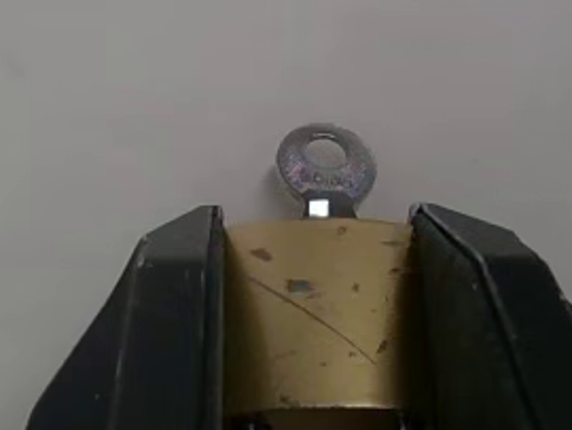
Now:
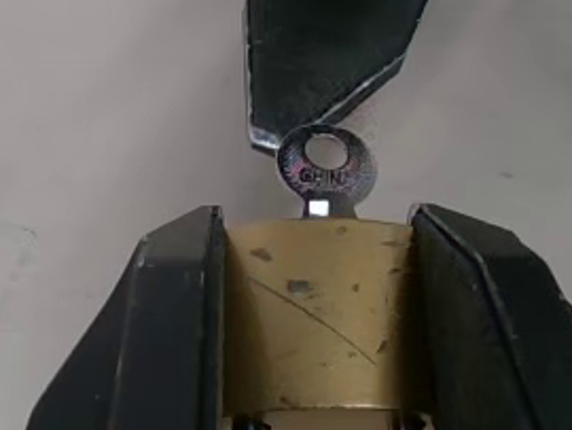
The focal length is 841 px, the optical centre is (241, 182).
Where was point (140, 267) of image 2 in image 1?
on the gripper
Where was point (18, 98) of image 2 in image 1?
out of view
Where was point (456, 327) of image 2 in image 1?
on the gripper
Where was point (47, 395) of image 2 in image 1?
on the gripper
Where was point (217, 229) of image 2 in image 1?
on the gripper
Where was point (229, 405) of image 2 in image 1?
on the gripper
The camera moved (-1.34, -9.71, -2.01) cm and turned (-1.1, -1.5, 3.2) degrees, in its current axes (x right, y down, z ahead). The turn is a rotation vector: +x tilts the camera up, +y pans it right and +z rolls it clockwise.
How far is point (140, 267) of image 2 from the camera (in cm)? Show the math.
In image 1: it moves with the camera, so can't triangulate
Depth by eye ≈ 8.3 cm
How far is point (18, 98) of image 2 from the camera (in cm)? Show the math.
In image 1: out of view, so can't triangulate
Depth by eye ≈ 21.0 cm
